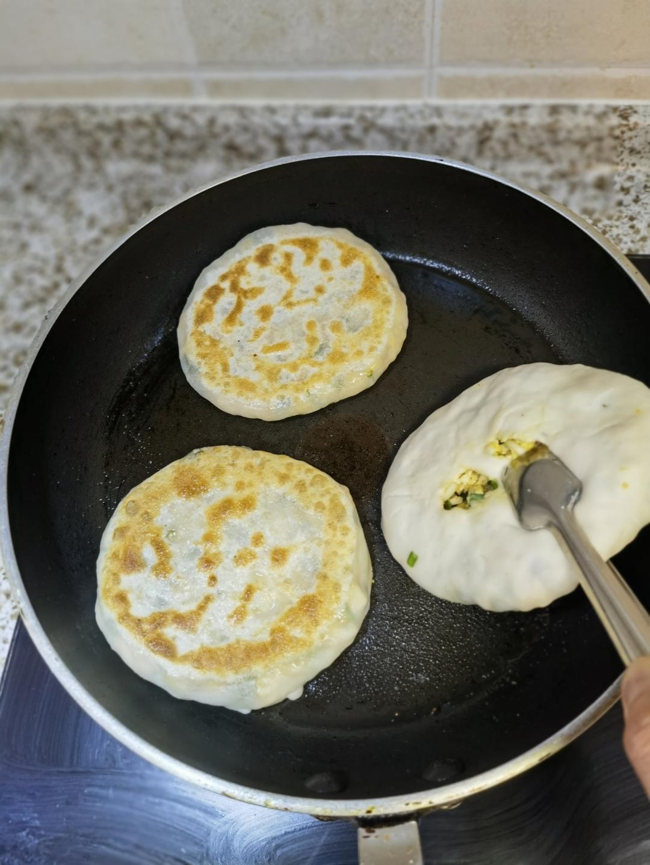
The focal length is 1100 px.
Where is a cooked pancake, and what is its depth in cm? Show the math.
Pixel: (233, 576)
Endpoints: (95, 612), (363, 542)
Size in the image = √((363 - 95)² + (612 - 542)²) = 277 px
Actual size ≈ 12.0 cm
Distance = focal length · actual size / size in the image = 1100 · 12.0 / 277 = 47.7 cm
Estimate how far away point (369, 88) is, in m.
0.60
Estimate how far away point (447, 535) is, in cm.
46.6
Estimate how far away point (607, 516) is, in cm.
43.3
